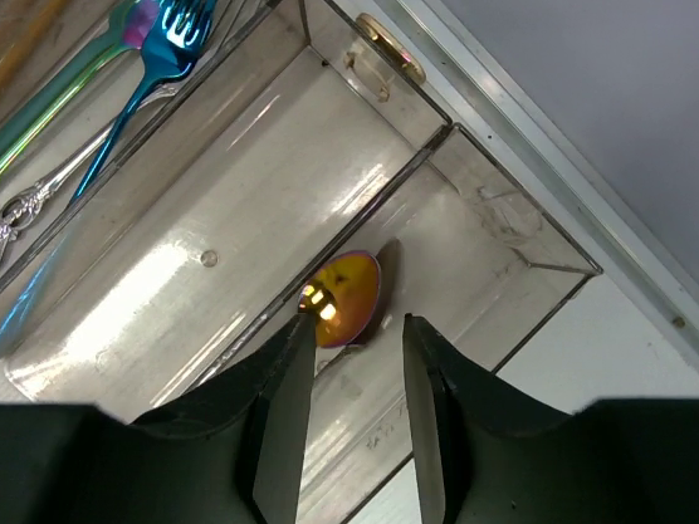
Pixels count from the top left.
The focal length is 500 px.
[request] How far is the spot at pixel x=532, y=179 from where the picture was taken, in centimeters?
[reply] The camera is 26.1 centimeters from the spot at pixel x=532, y=179.
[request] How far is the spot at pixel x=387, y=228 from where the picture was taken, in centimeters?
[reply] The camera is 24.4 centimeters from the spot at pixel x=387, y=228.
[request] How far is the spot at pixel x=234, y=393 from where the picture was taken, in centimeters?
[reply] The camera is 8.7 centimeters from the spot at pixel x=234, y=393.
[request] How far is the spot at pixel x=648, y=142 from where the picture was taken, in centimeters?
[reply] The camera is 23.7 centimeters from the spot at pixel x=648, y=142.
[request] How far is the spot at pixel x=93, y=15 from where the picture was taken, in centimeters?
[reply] The camera is 23.8 centimeters from the spot at pixel x=93, y=15.
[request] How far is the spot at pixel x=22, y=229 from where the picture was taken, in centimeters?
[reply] The camera is 24.2 centimeters from the spot at pixel x=22, y=229.
